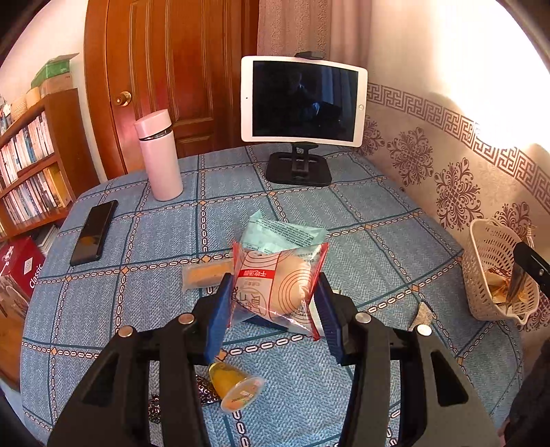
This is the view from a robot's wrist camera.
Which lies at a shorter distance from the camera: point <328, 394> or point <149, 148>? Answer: point <328, 394>
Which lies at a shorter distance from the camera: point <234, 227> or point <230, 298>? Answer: point <230, 298>
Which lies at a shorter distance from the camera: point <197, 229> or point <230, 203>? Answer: point <197, 229>
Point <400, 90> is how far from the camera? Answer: 0.332 metres
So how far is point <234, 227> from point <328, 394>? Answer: 0.256 metres
